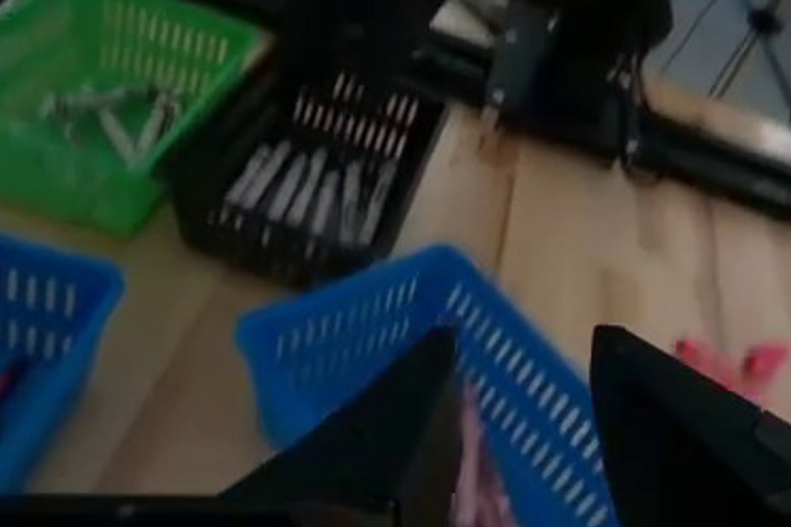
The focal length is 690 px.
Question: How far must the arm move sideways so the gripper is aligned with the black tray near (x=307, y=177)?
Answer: Left 0.101 metres.

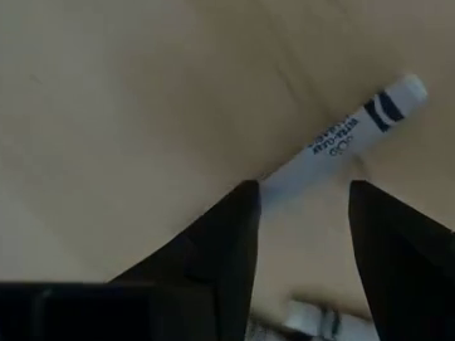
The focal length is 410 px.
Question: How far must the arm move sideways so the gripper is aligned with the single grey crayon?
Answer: Right 0.013 metres.

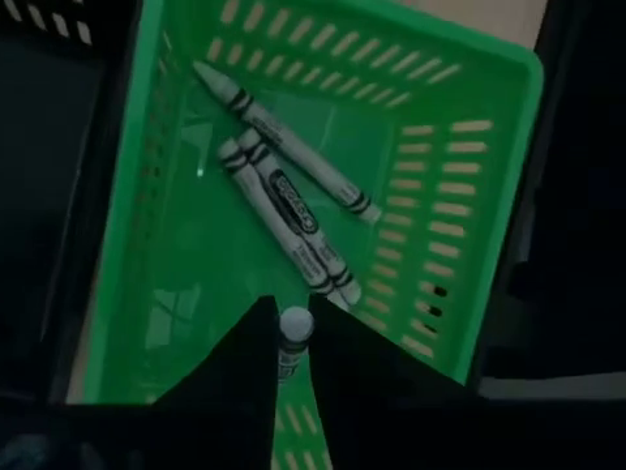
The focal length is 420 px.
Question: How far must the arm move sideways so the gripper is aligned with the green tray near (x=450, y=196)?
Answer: Right 0.056 metres.

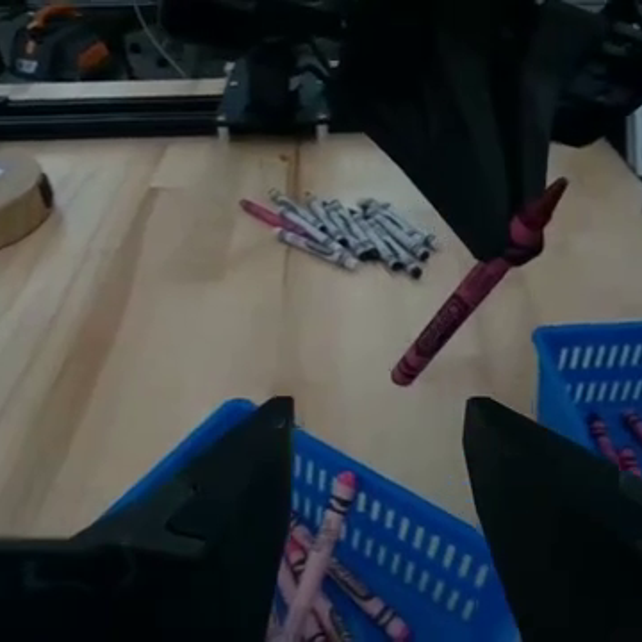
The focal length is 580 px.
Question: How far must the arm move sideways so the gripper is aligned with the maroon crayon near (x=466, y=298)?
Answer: Right 0.028 metres.

